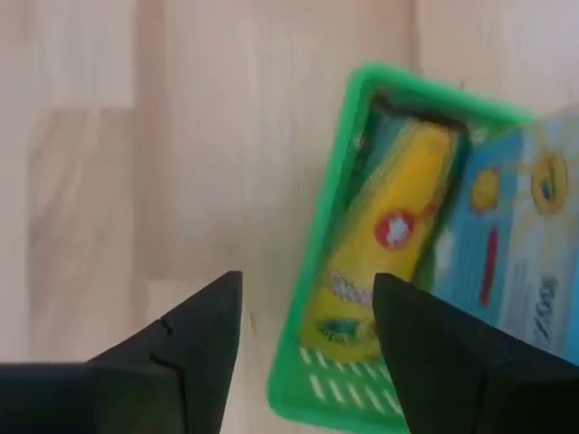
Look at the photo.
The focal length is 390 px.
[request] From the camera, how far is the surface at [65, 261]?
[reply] 171 mm
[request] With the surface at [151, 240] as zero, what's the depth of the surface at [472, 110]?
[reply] -46 mm
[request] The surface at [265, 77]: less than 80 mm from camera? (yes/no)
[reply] No
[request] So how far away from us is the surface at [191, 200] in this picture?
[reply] 179 mm
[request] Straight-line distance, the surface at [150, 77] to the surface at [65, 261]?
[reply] 92 mm
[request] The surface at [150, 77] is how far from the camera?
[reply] 182 mm
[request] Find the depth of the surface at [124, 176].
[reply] 177 mm
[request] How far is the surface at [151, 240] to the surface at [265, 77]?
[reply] 94 mm
